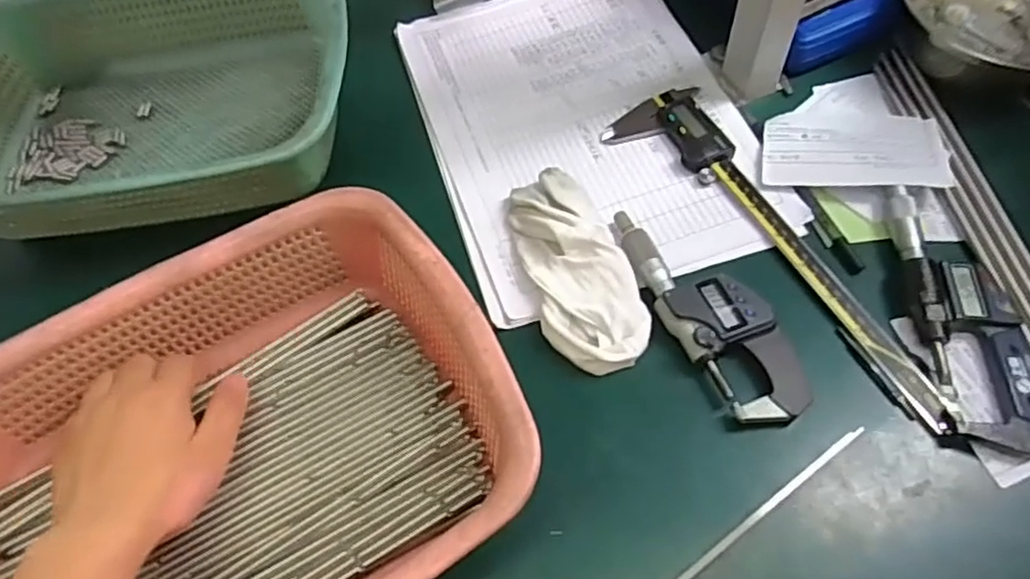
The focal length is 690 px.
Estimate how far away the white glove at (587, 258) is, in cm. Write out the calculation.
Edge pixels: (541, 170), (619, 371)
True size ≈ 13.6 cm
Size in the image = √((619 − 541)² + (371 − 170)²) = 216 px
Depth = focal length × true size ÷ size in the image = 690 × 13.6 ÷ 216 = 43.4 cm
